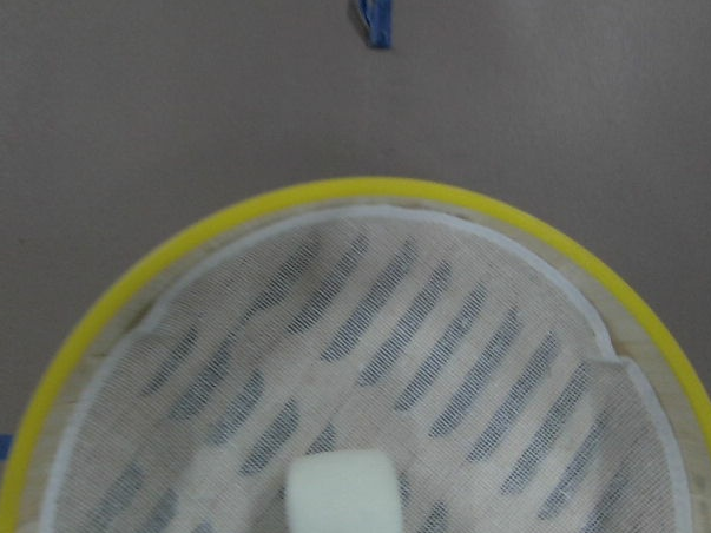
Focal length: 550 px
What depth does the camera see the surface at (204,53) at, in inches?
In this image, the depth of the surface at (204,53) is roughly 9.5 in.
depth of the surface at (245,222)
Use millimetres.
The distance between the lens and the surface at (245,222) is 168 mm.
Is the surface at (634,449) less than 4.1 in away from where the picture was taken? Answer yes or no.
no
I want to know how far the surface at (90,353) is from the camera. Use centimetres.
The distance from the camera to the surface at (90,353) is 16.4 cm.
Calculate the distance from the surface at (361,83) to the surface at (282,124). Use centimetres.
Measured in 3D, the distance from the surface at (361,83) to the surface at (282,124) is 4.0 cm.
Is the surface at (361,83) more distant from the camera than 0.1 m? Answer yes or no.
yes
